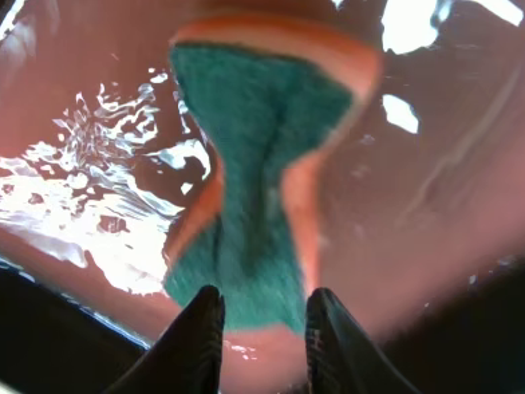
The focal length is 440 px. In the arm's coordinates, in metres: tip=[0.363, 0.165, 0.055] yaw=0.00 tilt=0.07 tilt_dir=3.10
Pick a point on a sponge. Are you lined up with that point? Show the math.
Sponge: pixel (268, 240)
Going straight down, the gripper lands at: (269, 242)
Gap right in the picture: about 0.000 m
Gap up in the picture: about 0.000 m
Picture right, in the arm's axes = (cos(yaw), sin(yaw)) = (cos(0.00), sin(0.00)) = (1.000, 0.000)
Picture up, in the arm's axes = (-sin(yaw), cos(yaw)) = (0.000, 1.000)
Move = gap right * picture right + gap up * picture up = 0.000 * (1.000, 0.000) + 0.000 * (0.000, 1.000) = (0.000, 0.000) m
New position = tip + move = (0.363, 0.165) + (0.000, 0.000) = (0.363, 0.165) m
Length of the move = sqrt(0.000^2 + 0.000^2) = 0.000 m
Lined up (within 0.02 m)? 0.000 < 0.02, so yes
